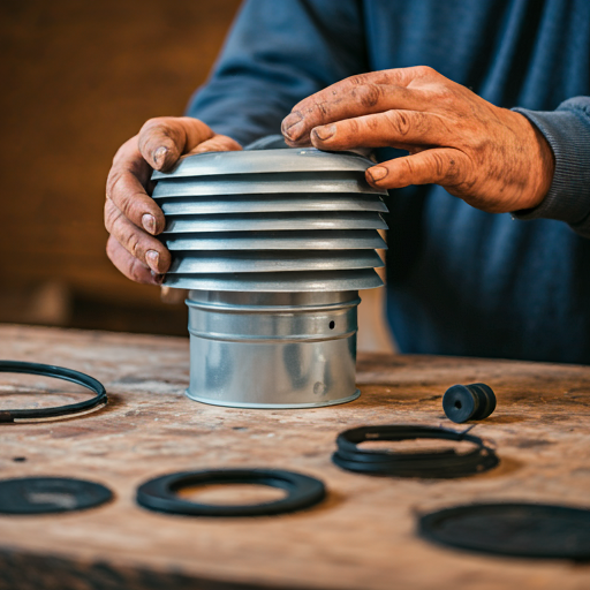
Q: Check which of the black rubber gasket near (273, 478) and the ridged metal fin near (271, 203) is farther from the camera.
A: the ridged metal fin
B: the black rubber gasket
A: A
Q: Out of the spot at (204, 437) and the spot at (539, 172), which one is the farther away?
A: the spot at (539, 172)
B: the spot at (204, 437)
A: A
Q: Guess how far the metal vent assembly is from the lens.
A: 76.3 cm
B: 37.6 cm
A: A
Q: Give me the range from the camera to the spot at (164, 182).
A: 699.1 cm
B: 80.8 cm
C: 340.5 cm
D: 165.9 cm
A: B
Q: Quick sanity check: the spot at (178, 163) more than 41 cm out from the camera?
A: Yes
B: No
A: A
Q: Could you tell me how far apart the metal vent assembly near (272, 271) and the black rubber gasket near (273, 478) really are?
A: 31.3 cm
B: 17.4 cm
C: 56.1 cm
A: B
